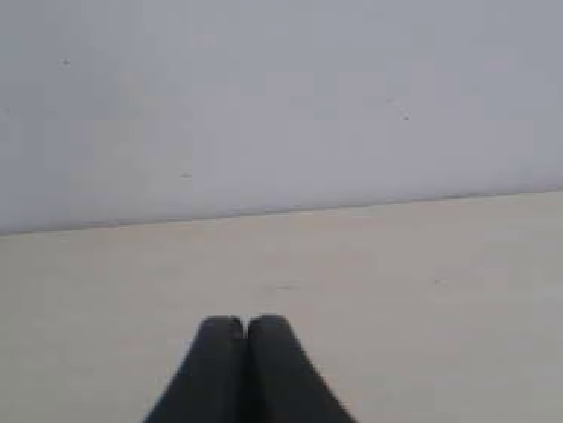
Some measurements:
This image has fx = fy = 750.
I'd like to know the distance between the point at (x=32, y=22) and the point at (x=52, y=400). Give it in metres. Answer in a sentence.
That's roughly 0.347 m.

Tell me the distance between the camera and the point at (x=142, y=311). Give it in metres. Answer in a sentence.
The depth is 0.589 m.

Which is farther out, the point at (x=446, y=180) or the point at (x=66, y=298)? Answer in a sentence.
The point at (x=446, y=180) is the more distant one.

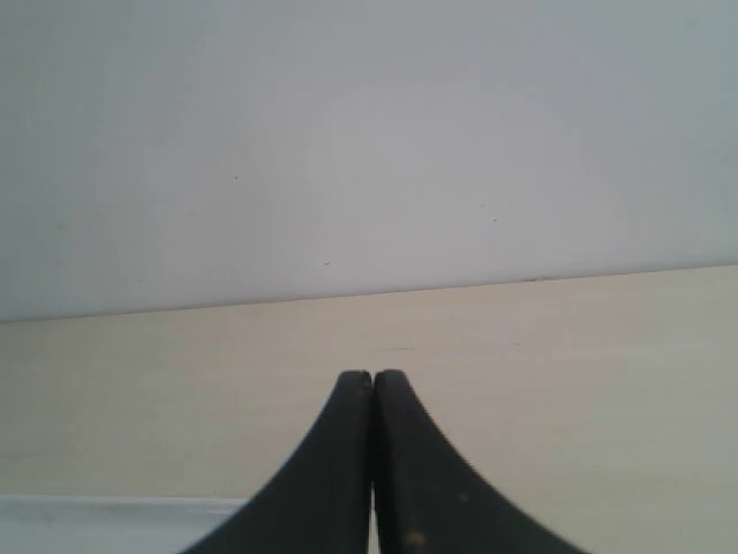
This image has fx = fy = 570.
I'd like to know the distance between the point at (x=317, y=27) and the point at (x=296, y=164). Give it in metres. Answer in a sentence.
That's roughly 0.156 m.

Tell me the distance between the camera and the point at (x=645, y=379). Give it in metres. Answer in a sentence.
The depth is 0.507 m.

Which is farther out, the point at (x=607, y=272) or the point at (x=277, y=488)? Answer in a sentence.
The point at (x=607, y=272) is the more distant one.

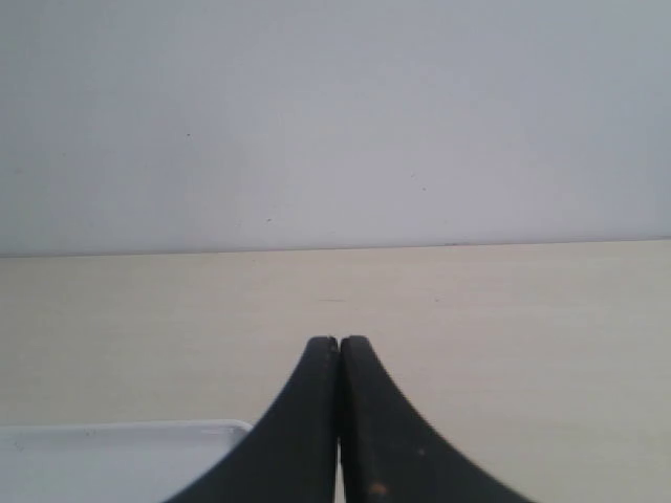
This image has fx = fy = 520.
I'd like to know the distance between the point at (x=92, y=57) and the point at (x=506, y=246). Give it in metres. Answer in a sentence.
That's roughly 0.592 m.

Tell me the distance between the camera and the point at (x=258, y=146). Give it in metres. Answer in a sentence.
The depth is 0.685 m.

Which is farther out, the point at (x=522, y=37) or the point at (x=506, y=246)? Answer in a sentence.
The point at (x=506, y=246) is the more distant one.

